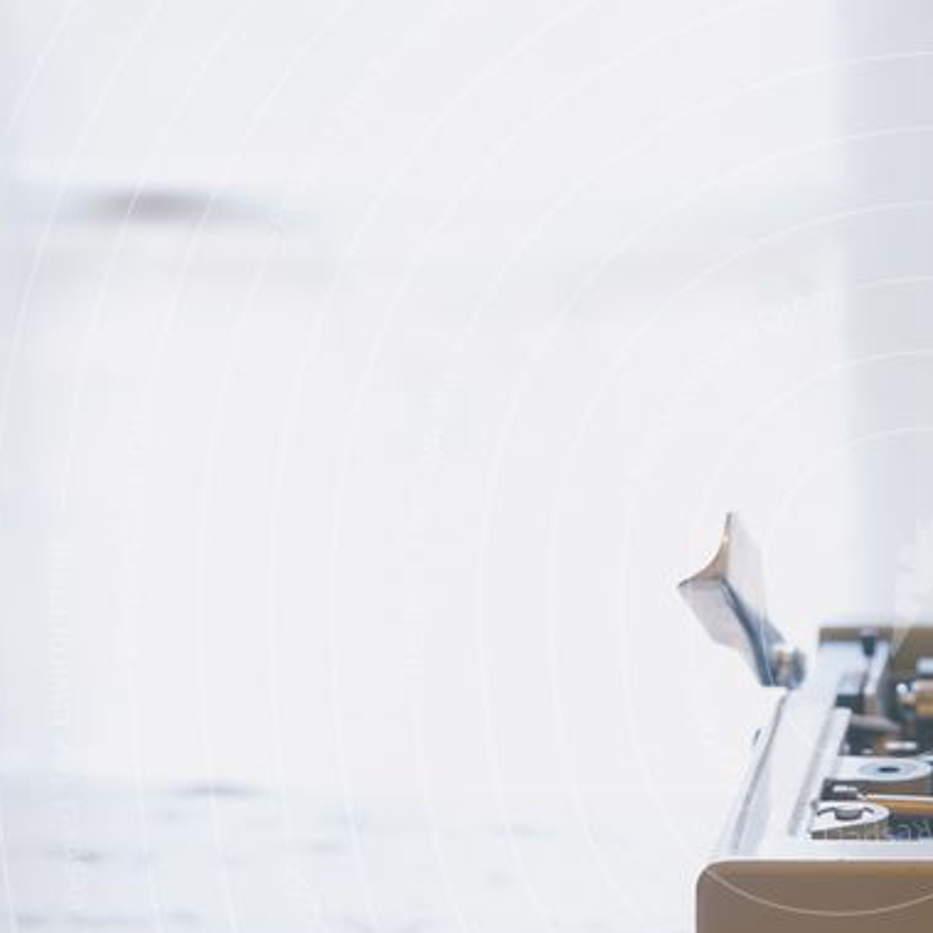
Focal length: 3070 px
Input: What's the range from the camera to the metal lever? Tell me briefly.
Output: Close to 53.0 cm.
